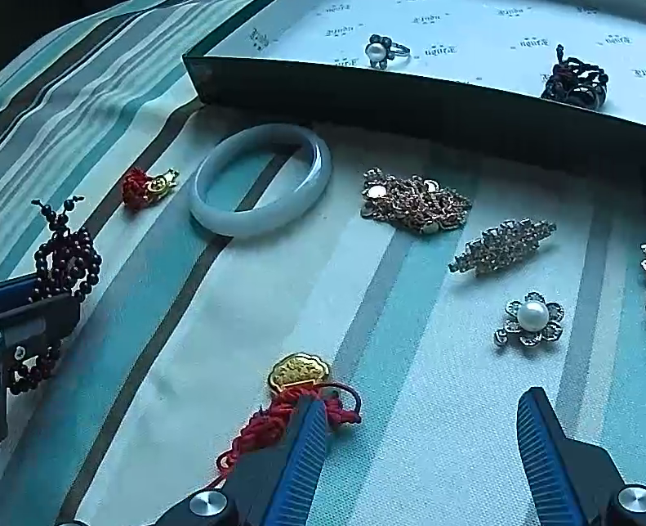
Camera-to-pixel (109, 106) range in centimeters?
roughly 32.5 cm
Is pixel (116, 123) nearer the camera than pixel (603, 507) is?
no
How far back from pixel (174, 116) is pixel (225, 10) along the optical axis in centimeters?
roughly 10.4 cm
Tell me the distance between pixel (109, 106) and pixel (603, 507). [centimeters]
roughly 36.1 cm
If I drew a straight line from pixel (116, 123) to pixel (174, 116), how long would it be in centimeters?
roughly 5.3 cm
